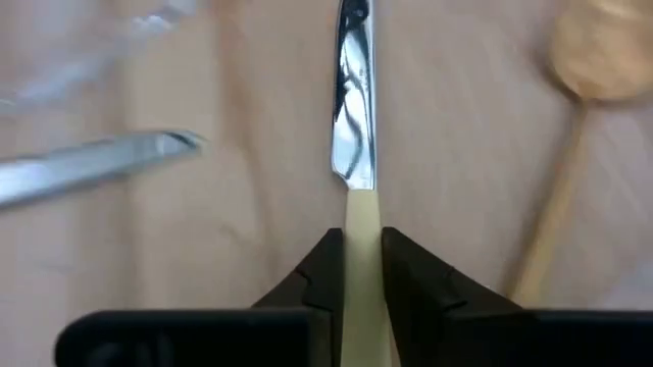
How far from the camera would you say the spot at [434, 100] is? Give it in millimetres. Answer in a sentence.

From where the picture was taken, the spot at [434, 100] is about 130 millimetres away.

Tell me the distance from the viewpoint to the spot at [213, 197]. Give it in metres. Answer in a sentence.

From the lens, the spot at [213, 197] is about 0.123 metres away.

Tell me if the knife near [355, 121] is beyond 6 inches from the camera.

No

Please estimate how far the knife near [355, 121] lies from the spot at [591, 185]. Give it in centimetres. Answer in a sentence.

The actual distance between the knife near [355, 121] and the spot at [591, 185] is close to 8.7 centimetres.

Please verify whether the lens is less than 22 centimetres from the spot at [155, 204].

Yes

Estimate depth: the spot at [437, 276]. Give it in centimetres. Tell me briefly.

The spot at [437, 276] sits 7.0 centimetres from the camera.

